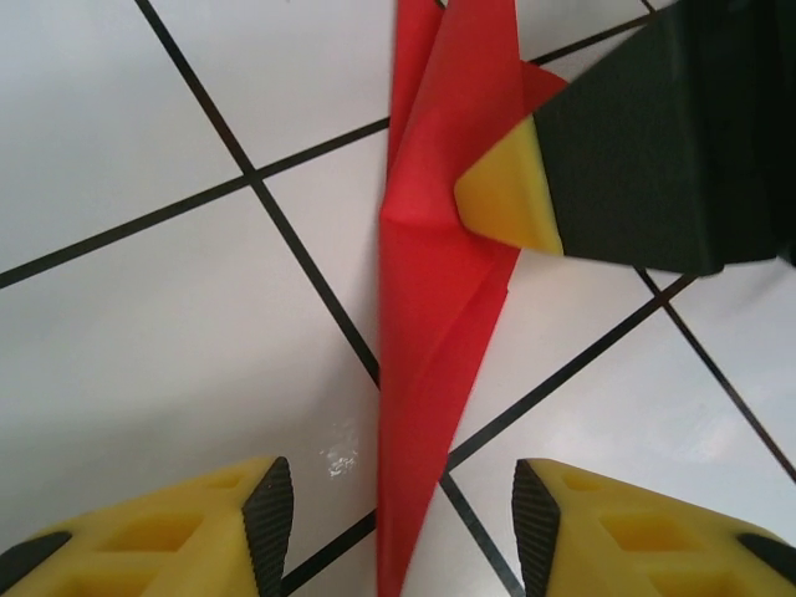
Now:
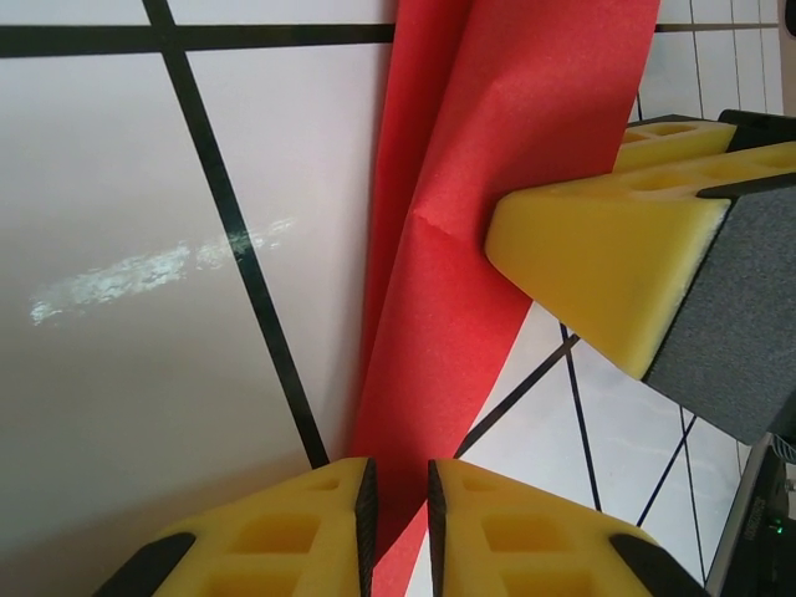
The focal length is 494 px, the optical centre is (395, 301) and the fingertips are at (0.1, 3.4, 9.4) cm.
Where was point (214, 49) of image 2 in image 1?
[280, 171]
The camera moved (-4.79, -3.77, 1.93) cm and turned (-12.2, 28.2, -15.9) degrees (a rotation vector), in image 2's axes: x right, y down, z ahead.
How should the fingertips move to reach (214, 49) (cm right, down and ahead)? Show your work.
Match in image 1: (280, 171)
Lens distortion: small
Without the rotation = (280, 171) rotated by (12.2, -28.2, 15.9) degrees = (14, -90)
Disparity in x = 14 − 214 = -200 px
Pixels from centre = 14 − 395 = -381 px
Depth = (focal length × move right − pixels from centre × move ahead) / disparity = (494 × (-4.79) − (-381) × 1.93) / (-200) = (-2366.26 − (-735.33)) / (-200) = -1630.93 / (-200) = 8.2 cm
Right of the camera = (x − centre x) × depth / focal length = (214 − 395) × 8.2 / 494 = -3.0 cm
Down from the camera = (y − centre y) × depth / focal length = (49 − 301) × 8.2 / 494 = -4.2 cm
From the fingertips = (right, down, depth) − fingertips = (-3.0, -4.2, 8.2) − (0.1, 3.4, 9.4) = (-3.1, -7.6, -1.2) cm
Would the fingertips close on that exact spot? no
